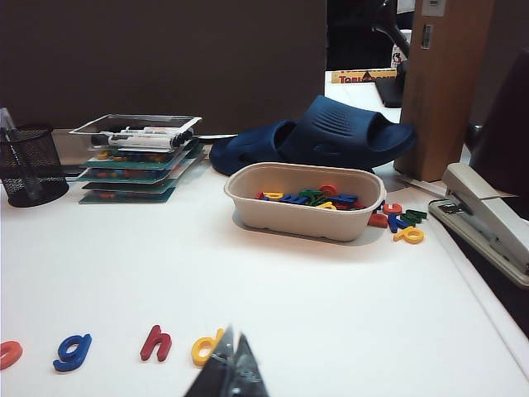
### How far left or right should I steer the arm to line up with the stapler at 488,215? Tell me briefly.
About 228 mm right.

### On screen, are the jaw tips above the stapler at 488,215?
No.

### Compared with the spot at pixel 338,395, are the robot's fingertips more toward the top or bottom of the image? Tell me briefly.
The robot's fingertips are nearer the top of the image than the spot at pixel 338,395.

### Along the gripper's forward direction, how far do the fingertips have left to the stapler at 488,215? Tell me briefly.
263 mm in the pointing direction.

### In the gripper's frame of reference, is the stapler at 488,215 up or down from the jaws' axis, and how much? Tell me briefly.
It's 136 mm down in the gripper's frame.

